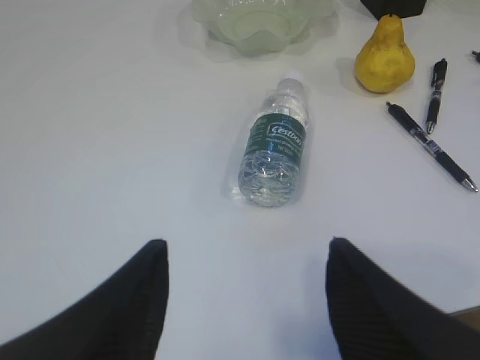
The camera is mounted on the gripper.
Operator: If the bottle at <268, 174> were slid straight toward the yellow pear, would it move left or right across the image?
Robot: right
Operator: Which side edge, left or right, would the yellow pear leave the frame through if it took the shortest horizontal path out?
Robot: right
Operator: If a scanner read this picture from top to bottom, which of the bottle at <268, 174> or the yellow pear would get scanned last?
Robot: the bottle
